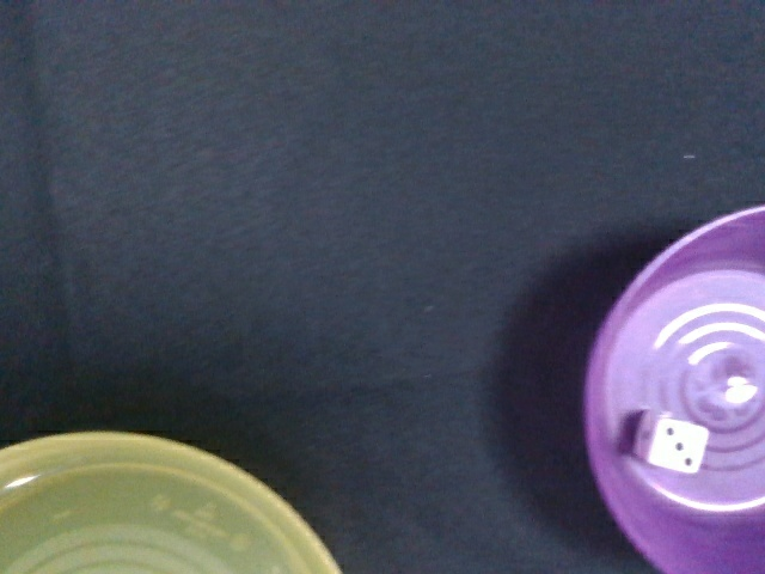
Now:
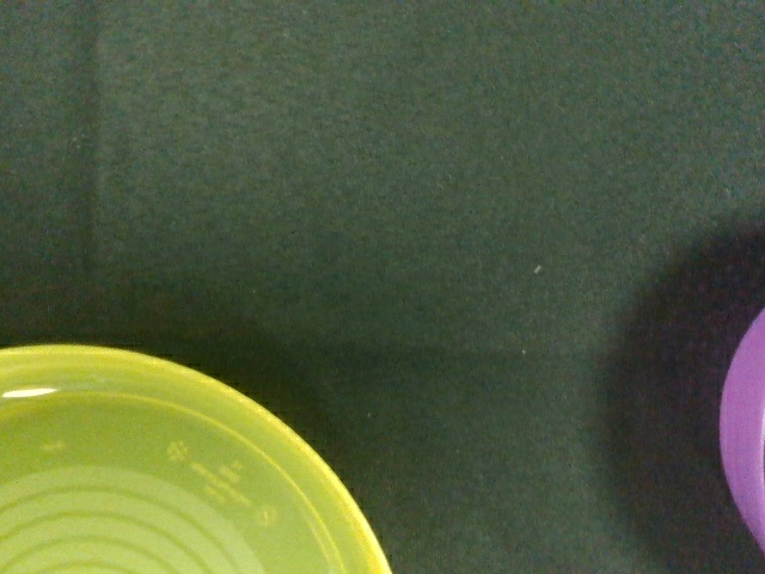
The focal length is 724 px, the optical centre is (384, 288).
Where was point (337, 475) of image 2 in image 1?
[293, 500]
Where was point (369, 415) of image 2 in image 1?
[312, 447]
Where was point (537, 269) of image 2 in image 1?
[429, 308]
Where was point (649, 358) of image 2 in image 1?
[525, 365]
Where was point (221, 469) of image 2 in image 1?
[197, 511]
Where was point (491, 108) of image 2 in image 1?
[370, 188]
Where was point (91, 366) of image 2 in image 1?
[81, 445]
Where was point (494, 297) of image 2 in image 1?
[396, 336]
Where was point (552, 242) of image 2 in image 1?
[435, 285]
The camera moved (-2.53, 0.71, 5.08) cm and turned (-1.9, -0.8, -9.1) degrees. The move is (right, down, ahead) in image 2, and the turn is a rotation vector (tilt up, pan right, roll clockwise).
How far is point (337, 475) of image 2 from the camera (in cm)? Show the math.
Same point in image 1: (293, 500)
Lens distortion: small
Corrected for the turn = (293, 500) rotated by (1.9, 0.8, 9.1) degrees = (274, 458)
Parallax in x = 274 - 337 = -63 px
Pixels from centre = 274 - 384 = -110 px
Depth = (focal length · move right - pixels from centre · move ahead) / parallax = (724 · (-2.53) - (-110) · 5.08) / (-63) = (-1831.72 - (-558.8)) / (-63) = -1272.92 / (-63) = 20.2 cm
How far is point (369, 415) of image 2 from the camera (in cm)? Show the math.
Same point in image 1: (312, 447)
Lens distortion: small
Corrected for the turn = (312, 447) rotated by (1.9, 0.8, 9.1) degrees = (300, 409)
Parallax in x = 300 - 369 = -69 px
Pixels from centre = 300 - 384 = -84 px
Depth = (focal length · move right - pixels from centre · move ahead) / parallax = (724 · (-2.53) - (-84) · 5.08) / (-69) = (-1831.72 - (-426.72)) / (-69) = -1405 / (-69) = 20.4 cm
